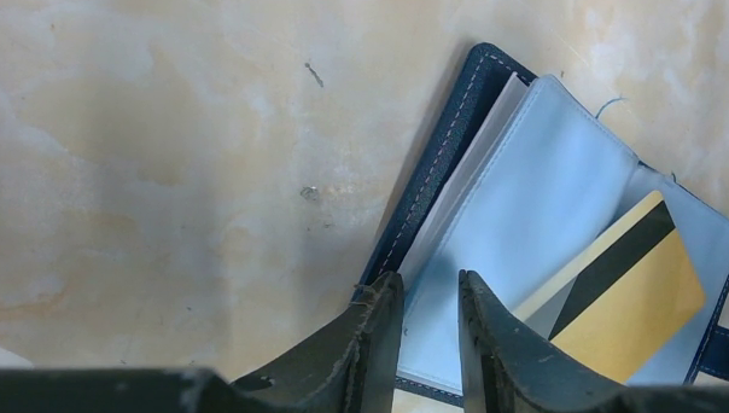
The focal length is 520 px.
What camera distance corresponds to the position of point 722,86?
17.1 cm

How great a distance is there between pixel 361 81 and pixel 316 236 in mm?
39

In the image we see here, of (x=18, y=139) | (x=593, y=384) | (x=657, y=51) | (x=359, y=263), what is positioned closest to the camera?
(x=593, y=384)

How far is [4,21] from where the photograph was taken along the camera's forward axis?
0.105 metres

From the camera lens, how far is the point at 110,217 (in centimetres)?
11.6

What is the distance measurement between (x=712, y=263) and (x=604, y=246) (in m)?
0.059

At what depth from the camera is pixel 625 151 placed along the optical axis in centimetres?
15.4

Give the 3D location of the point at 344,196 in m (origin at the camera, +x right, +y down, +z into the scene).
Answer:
(-0.005, -0.002, 0.132)

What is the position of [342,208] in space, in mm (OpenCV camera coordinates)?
(-5, 1, 132)

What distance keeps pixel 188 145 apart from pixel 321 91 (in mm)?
32

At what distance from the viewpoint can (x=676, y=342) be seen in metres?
0.177

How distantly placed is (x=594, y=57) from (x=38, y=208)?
14.7cm

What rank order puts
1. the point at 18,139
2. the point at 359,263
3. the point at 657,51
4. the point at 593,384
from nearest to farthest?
the point at 593,384, the point at 18,139, the point at 359,263, the point at 657,51

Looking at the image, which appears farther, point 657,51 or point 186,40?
point 657,51

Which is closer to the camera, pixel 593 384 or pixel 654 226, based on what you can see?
pixel 593 384

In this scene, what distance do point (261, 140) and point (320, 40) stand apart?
2.7 centimetres

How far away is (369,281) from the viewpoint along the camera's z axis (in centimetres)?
13.8

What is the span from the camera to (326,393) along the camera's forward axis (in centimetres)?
6.7

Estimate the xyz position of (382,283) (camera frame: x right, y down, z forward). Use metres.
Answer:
(0.005, 0.019, 0.132)

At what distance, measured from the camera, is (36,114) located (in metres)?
0.109

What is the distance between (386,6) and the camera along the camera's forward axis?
12.8 cm

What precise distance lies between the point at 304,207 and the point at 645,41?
0.389ft

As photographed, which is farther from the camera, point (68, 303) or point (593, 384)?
point (68, 303)
